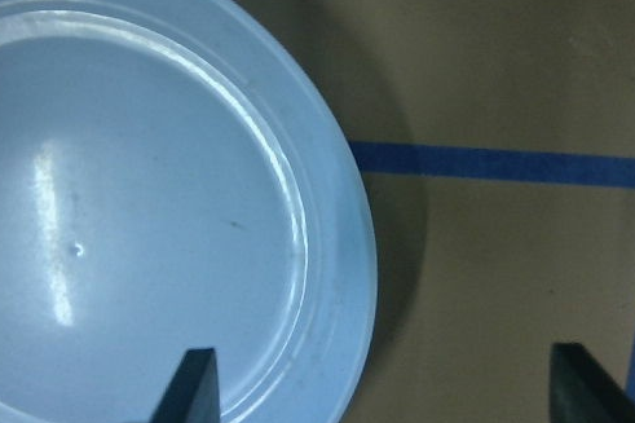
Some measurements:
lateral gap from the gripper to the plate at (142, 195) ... left: 2.9 inches
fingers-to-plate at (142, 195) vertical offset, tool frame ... up: 1.5 inches
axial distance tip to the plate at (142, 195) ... 1.5 inches
